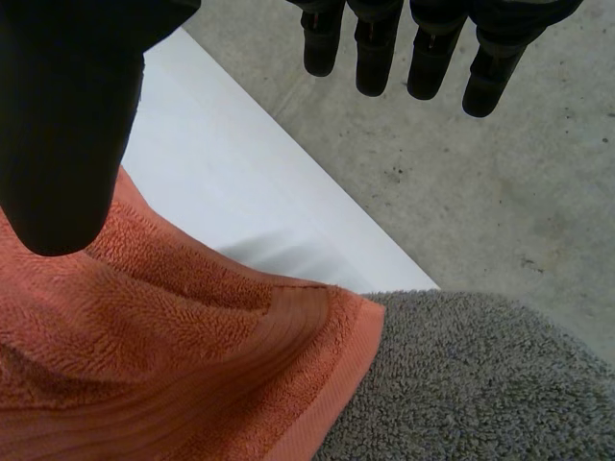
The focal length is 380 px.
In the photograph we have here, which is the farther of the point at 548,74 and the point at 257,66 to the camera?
the point at 257,66

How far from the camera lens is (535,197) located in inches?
18.33

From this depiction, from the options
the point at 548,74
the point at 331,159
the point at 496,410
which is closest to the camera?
the point at 496,410

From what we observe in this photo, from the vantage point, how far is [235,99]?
0.560 m

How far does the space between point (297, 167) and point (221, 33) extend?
0.298 meters

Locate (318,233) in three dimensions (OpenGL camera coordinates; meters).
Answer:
(0.016, -0.007, -0.410)

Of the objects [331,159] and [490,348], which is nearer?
[490,348]

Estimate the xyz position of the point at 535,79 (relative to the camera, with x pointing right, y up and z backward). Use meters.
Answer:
(0.275, 0.176, -0.445)

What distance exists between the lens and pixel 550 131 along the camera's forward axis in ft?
1.468

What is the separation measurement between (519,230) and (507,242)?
21 mm

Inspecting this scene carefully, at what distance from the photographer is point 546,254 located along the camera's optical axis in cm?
47.1

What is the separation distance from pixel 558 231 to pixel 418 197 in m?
0.174

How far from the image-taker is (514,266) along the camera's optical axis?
0.489 m

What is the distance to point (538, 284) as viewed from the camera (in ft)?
1.576

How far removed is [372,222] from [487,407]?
0.409 metres

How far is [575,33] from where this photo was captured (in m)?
0.421

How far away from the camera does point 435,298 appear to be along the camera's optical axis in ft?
0.760
